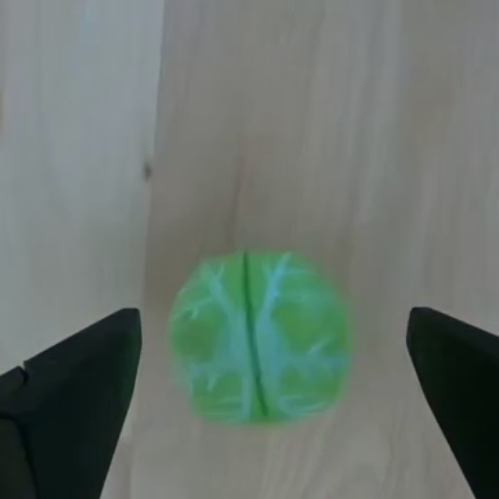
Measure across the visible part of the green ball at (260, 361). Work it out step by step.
Physical span ≈ 4.7 cm
Opposite edges: (256, 252), (263, 422)
Span in pixels = √((263 − 256)² + (422 − 252)²) = 170 px
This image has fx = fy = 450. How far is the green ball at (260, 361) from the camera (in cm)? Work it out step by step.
Distance from the camera = focal length × physical span / span in pixels = 450 × 4.7 / 170 = 12.4 cm
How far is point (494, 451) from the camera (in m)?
0.078
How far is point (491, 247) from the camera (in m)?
0.150
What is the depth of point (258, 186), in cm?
14.2
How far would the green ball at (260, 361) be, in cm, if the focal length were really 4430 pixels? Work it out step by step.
Distance from the camera = focal length × physical span / span in pixels = 4430 × 4.7 / 170 = 122.5 cm
